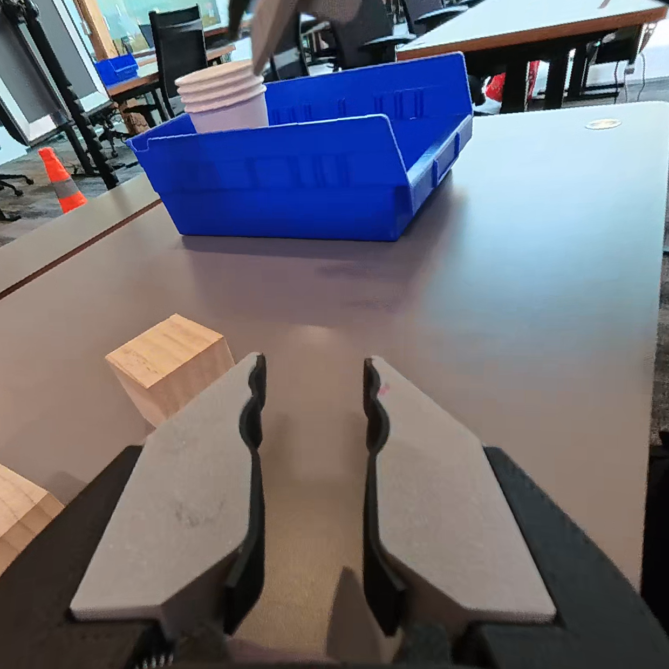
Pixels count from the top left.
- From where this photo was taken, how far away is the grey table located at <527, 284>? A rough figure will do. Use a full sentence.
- The estimated depth of the grey table located at <527, 284> from the camera is 13in.
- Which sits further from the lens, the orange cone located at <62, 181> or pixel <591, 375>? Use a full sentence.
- For pixel <591, 375> versus the orange cone located at <62, 181>, the deeper object is the orange cone located at <62, 181>.
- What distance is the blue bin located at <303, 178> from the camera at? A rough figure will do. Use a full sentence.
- The blue bin located at <303, 178> is at a depth of 16in.
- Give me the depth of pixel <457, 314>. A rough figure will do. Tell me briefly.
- The distance from the camera to pixel <457, 314> is 12in.
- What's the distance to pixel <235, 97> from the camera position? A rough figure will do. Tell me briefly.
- The z-distance from the camera to pixel <235, 97> is 18in.
